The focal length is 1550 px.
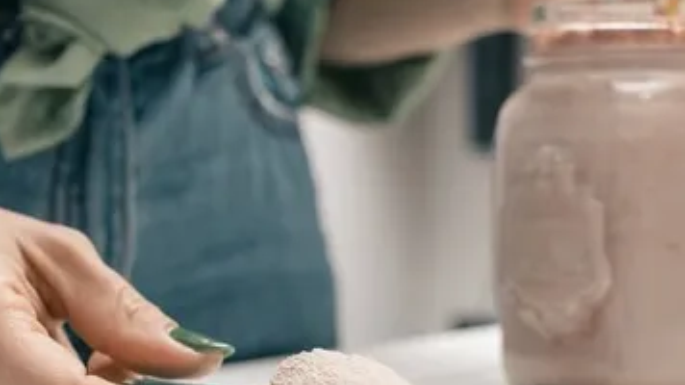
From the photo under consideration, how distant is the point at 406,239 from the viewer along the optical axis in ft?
7.68

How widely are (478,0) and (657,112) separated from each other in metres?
0.31

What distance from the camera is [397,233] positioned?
2.33 metres

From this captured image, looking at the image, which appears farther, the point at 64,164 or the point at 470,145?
the point at 470,145

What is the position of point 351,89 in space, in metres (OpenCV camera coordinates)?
(0.01, -0.06, 0.97)

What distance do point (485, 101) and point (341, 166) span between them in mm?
248

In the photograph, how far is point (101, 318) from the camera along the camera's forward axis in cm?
49

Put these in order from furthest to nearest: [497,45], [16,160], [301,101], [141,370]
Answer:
[497,45], [301,101], [16,160], [141,370]

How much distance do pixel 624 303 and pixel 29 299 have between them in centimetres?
21

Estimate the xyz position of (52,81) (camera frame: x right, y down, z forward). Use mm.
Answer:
(-127, -48, 678)

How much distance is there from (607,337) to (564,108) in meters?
0.08

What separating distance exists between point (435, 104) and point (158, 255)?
160 cm

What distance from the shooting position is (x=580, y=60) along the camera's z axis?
567 millimetres

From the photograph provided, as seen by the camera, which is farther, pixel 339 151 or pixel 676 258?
pixel 339 151

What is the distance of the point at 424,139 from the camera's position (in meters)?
2.34

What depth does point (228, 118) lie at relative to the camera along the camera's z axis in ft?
2.57

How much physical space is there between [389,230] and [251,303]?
1536 millimetres

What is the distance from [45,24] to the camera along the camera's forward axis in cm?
68

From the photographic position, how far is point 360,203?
231cm

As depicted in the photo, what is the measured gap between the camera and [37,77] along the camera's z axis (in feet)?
2.22

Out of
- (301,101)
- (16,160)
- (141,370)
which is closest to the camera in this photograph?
(141,370)

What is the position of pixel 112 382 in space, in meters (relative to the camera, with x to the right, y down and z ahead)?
(-0.07, 0.06, 0.49)

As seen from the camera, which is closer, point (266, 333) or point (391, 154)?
point (266, 333)
